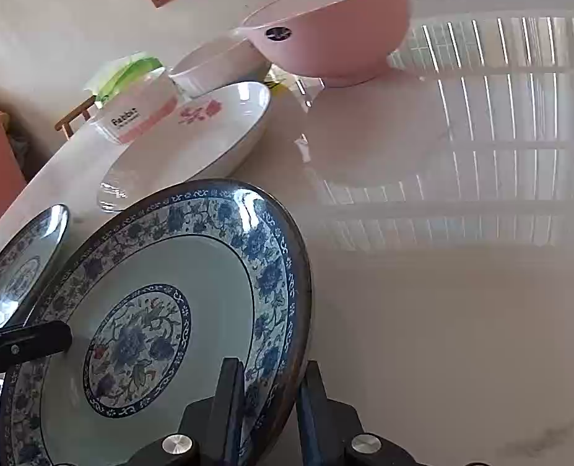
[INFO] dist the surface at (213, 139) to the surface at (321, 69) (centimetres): 11.9
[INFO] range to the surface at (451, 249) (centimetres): 15.1
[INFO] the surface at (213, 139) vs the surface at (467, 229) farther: surface at (213, 139)
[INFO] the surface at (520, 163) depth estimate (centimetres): 16.7
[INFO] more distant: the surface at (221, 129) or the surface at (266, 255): surface at (221, 129)
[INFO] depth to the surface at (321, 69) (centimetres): 26.8
